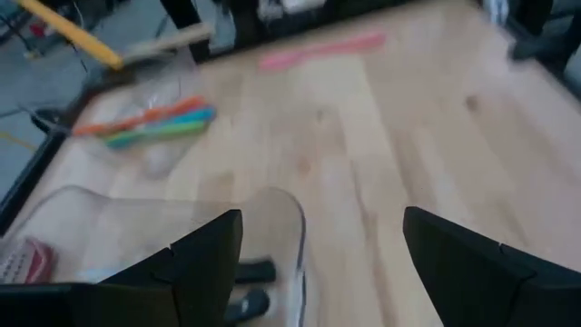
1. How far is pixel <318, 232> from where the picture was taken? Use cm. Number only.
28.0
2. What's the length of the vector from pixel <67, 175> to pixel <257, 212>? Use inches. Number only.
13.4
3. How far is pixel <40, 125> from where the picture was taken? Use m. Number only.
0.541
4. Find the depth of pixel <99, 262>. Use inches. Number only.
13.1
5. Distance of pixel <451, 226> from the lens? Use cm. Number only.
8.6
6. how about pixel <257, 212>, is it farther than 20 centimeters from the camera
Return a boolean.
True
